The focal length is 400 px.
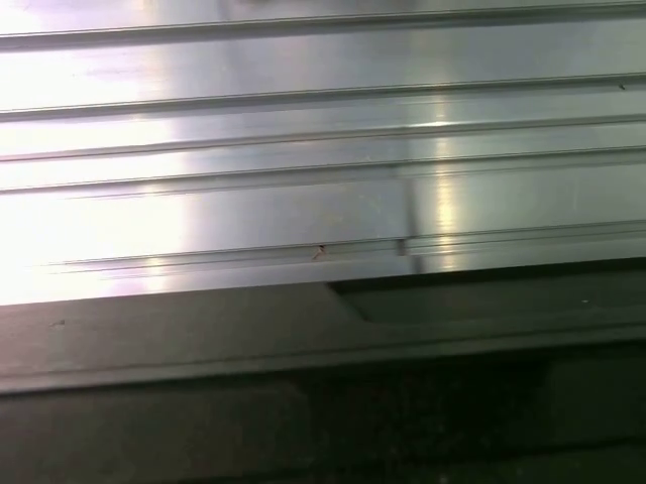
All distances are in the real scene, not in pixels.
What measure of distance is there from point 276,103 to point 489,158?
0.390 ft

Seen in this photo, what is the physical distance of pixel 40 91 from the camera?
20.3 cm

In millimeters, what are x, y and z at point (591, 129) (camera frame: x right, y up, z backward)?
(148, 65, -217)

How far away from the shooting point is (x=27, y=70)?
203 mm

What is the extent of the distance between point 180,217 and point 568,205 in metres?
0.214

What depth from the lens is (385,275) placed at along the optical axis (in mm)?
220

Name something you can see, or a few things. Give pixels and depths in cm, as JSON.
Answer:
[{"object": "ribbed table", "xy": [303, 151], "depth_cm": 21.0}]

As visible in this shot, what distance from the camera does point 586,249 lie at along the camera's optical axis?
227 mm

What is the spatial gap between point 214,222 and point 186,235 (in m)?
0.017

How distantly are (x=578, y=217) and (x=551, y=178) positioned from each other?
0.088ft

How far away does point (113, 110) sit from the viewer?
0.205m

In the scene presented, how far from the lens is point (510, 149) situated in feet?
0.707

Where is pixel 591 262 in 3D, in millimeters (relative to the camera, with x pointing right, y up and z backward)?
(154, -9, -226)

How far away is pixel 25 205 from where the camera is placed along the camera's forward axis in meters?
0.207

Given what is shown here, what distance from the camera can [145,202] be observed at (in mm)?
210
